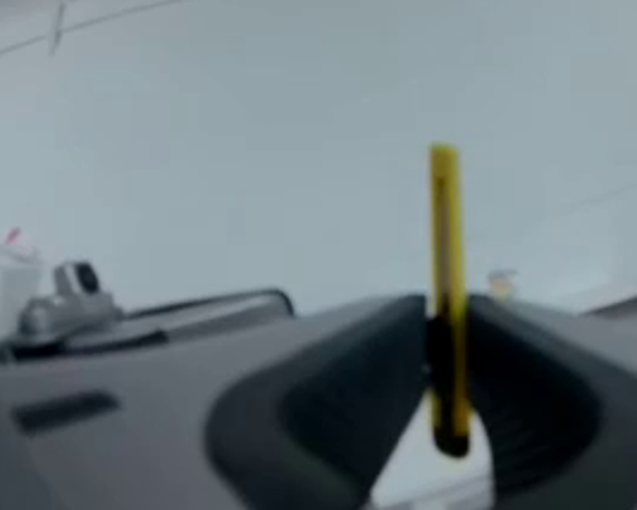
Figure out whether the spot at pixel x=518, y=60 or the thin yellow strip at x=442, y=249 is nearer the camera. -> thin yellow strip at x=442, y=249
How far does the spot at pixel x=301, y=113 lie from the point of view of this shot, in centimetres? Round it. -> 116
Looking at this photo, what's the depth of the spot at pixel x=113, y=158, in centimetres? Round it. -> 127
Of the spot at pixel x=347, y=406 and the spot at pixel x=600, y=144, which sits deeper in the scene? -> spot at pixel x=600, y=144
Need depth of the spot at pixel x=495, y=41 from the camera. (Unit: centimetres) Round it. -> 104
